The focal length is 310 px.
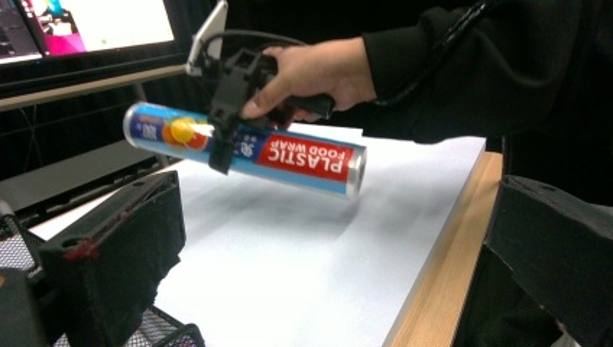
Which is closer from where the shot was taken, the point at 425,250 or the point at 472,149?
the point at 425,250

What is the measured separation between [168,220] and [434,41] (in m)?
0.268

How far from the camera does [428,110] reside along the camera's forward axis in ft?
0.963

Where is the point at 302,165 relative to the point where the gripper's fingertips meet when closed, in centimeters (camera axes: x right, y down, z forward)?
(-1.4, -1.6, 21.2)

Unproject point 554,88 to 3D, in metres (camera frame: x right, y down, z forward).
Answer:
(0.209, -0.072, 0.262)

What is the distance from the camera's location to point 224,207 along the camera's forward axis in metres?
0.441

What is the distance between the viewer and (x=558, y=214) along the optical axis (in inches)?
2.71

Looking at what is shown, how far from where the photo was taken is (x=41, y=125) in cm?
174.6

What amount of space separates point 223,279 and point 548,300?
285 mm

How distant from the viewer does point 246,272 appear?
0.316m

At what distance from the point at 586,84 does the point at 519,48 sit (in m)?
0.069

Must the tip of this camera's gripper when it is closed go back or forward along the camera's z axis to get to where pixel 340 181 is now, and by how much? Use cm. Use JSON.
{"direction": "forward", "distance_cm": 20.3}

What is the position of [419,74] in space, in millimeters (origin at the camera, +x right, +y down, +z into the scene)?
(100, -88, 277)

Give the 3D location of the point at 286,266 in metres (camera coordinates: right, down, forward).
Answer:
(-0.020, 0.094, 0.316)

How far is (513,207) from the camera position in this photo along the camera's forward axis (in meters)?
0.081

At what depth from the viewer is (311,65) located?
0.294 meters

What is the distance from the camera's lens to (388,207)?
39.2 centimetres

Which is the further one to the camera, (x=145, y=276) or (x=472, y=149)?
(x=472, y=149)

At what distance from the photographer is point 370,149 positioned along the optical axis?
571 mm

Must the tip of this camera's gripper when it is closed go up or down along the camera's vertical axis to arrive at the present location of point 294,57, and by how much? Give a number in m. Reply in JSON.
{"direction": "up", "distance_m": 0.122}

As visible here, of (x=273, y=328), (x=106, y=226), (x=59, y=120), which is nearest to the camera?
(x=106, y=226)

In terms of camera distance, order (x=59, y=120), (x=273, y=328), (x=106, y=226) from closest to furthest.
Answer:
(x=106, y=226) < (x=273, y=328) < (x=59, y=120)

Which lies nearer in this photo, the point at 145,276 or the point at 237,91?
the point at 145,276

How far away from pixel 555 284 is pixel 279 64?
29.7cm

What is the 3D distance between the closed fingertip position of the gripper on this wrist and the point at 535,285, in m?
0.063

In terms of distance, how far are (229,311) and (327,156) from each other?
170 mm

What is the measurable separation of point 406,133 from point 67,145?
218.3 cm
